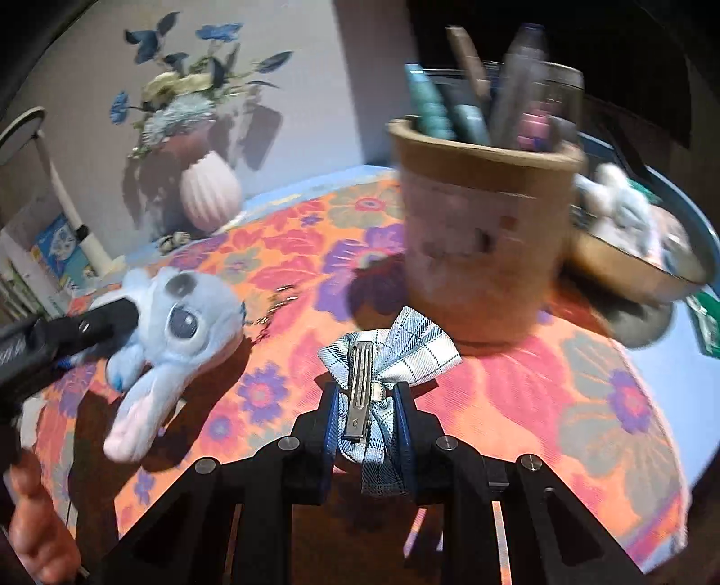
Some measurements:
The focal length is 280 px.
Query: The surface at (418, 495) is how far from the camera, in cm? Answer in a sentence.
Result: The depth of the surface at (418, 495) is 6.4 cm.
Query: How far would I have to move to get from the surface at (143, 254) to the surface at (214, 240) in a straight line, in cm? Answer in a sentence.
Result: The surface at (143, 254) and the surface at (214, 240) are 25.8 cm apart.
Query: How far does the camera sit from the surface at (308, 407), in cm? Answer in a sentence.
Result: In camera coordinates, the surface at (308, 407) has a depth of 15.8 cm.
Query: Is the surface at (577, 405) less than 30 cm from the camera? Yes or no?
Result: yes
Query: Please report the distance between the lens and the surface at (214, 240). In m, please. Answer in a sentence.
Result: The range from the camera to the surface at (214, 240) is 0.341 m.
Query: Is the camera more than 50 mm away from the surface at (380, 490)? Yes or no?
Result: yes
